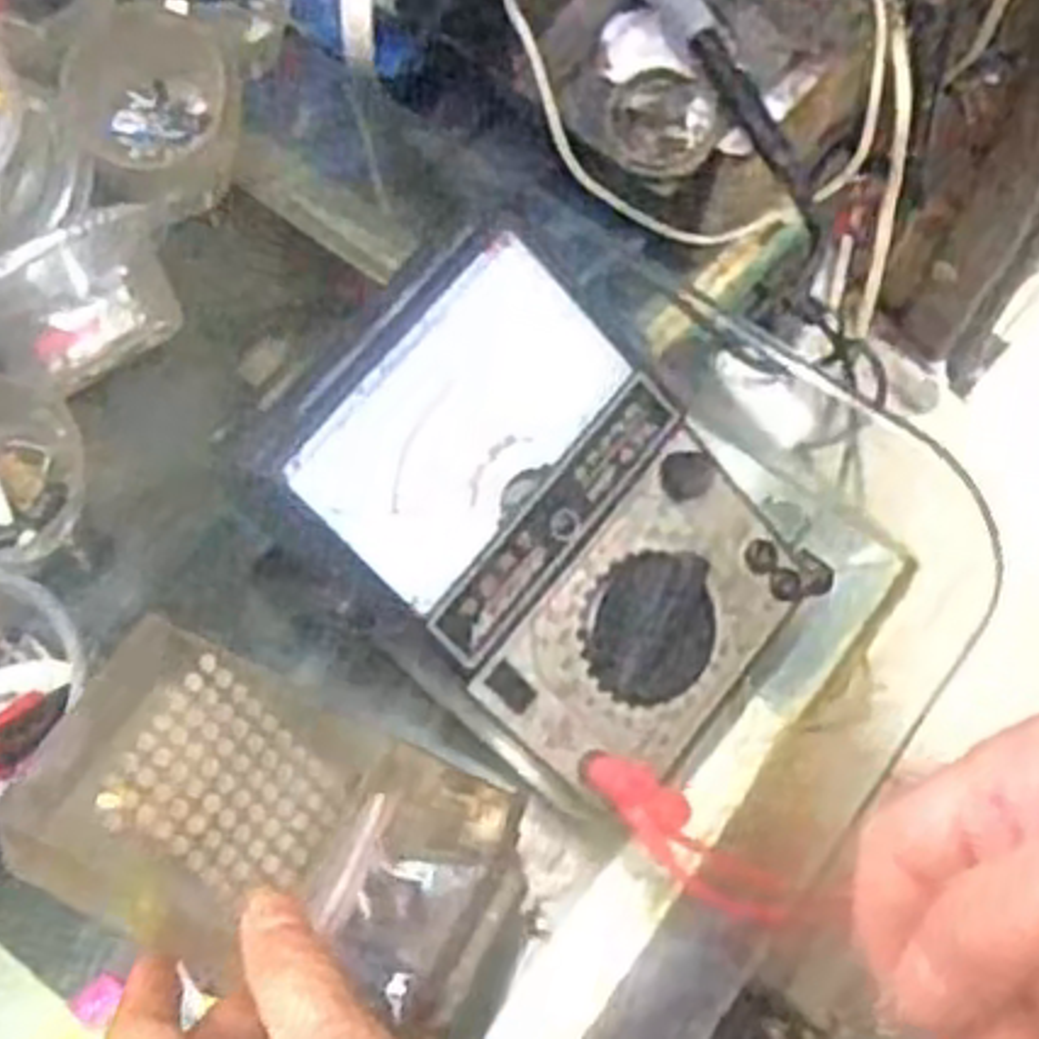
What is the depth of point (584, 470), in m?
0.449
